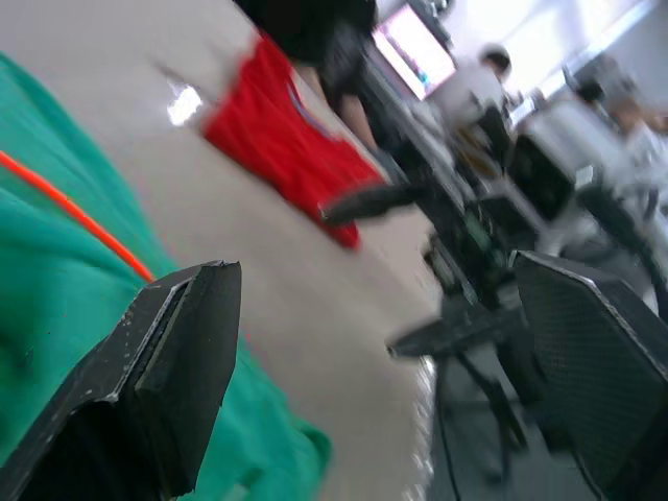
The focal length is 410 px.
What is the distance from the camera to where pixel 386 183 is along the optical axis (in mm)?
246

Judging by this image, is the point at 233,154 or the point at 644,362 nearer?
the point at 644,362

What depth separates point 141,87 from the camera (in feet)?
1.187

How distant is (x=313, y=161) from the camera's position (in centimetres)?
47.5

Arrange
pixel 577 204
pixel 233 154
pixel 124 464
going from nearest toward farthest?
pixel 124 464, pixel 577 204, pixel 233 154

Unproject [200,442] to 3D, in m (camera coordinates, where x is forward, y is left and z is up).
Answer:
(0.073, 0.024, -0.035)

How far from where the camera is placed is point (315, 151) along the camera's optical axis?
50.0 centimetres

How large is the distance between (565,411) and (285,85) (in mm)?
531

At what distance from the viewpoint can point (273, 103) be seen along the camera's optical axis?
1.629 ft

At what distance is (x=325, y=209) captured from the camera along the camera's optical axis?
0.749ft

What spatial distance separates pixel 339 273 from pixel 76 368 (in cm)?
33.9

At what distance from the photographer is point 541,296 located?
0.090 meters

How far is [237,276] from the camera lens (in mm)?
102

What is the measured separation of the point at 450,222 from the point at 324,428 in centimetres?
15.3

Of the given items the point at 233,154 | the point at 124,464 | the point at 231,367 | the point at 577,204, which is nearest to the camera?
the point at 124,464

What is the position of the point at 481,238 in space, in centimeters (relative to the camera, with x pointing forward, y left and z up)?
(23.3, -8.3, 0.6)

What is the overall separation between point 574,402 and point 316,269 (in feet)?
1.006

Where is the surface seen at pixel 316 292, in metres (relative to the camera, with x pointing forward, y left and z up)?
(0.354, 0.016, -0.038)

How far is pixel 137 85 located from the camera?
0.359 metres

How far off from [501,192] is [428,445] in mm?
221

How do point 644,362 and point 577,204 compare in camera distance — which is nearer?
point 644,362

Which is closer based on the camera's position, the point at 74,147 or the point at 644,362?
the point at 644,362

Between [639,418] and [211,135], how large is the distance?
38.1 centimetres
